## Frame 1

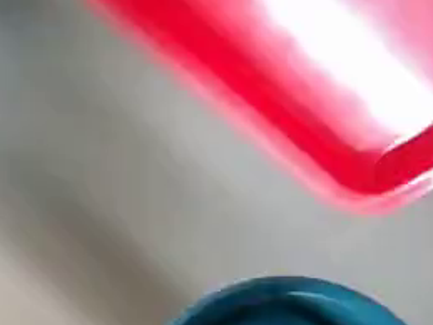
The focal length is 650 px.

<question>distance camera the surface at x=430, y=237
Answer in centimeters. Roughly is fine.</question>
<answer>47 cm</answer>
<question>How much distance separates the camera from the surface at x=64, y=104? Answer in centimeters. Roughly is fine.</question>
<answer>52 cm</answer>
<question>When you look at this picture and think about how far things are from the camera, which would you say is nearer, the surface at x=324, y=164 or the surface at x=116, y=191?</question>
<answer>The surface at x=324, y=164</answer>
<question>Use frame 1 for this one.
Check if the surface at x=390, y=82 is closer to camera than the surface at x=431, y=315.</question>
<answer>Yes</answer>
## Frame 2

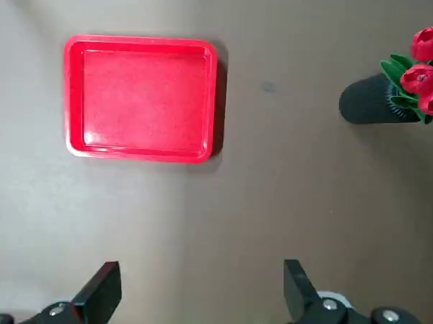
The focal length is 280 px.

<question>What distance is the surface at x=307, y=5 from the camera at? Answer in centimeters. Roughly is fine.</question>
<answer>60 cm</answer>
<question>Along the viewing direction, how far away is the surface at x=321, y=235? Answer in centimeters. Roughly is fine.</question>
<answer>65 cm</answer>
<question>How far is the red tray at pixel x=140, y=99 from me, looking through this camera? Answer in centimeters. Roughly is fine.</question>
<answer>63 cm</answer>
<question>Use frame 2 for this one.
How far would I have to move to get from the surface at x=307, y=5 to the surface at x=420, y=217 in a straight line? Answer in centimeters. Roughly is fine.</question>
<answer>55 cm</answer>
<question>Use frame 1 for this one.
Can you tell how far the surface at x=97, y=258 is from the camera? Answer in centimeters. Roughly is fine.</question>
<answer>65 cm</answer>
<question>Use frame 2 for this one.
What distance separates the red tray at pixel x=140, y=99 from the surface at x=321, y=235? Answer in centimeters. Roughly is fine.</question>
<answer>53 cm</answer>
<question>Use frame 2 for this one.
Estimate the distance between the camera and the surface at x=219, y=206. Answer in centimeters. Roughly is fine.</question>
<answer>66 cm</answer>
